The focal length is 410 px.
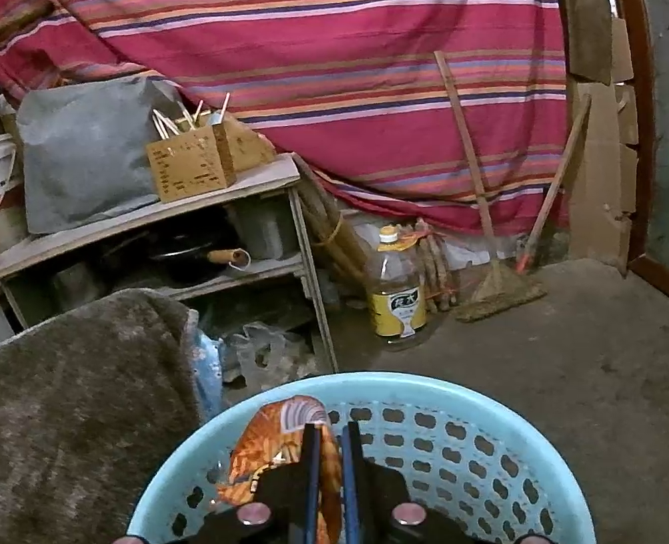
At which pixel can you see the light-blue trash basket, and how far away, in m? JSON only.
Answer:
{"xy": [527, 456], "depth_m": 0.201}

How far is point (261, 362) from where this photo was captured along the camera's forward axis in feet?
3.381

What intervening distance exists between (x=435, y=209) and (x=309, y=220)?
452mm

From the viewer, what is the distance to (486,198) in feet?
4.149

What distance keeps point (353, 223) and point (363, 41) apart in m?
0.562

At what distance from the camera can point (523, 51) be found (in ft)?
3.653

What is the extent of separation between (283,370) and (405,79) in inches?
35.66

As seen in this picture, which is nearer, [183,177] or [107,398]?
[107,398]

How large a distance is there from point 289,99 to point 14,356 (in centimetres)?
92.7

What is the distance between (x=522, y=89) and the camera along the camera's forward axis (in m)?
1.166

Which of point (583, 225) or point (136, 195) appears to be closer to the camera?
point (136, 195)

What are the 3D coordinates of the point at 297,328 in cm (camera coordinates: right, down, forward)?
(-10.1, 15.6, 112.5)

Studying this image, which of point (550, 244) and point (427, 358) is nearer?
point (427, 358)

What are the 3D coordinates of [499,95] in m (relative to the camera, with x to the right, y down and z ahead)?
(0.525, -0.583, 1.169)

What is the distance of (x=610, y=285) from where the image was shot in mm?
1235

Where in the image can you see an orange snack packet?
[271, 456]

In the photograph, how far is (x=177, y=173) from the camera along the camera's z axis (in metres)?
0.776

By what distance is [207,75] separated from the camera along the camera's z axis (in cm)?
99.9

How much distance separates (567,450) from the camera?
716mm
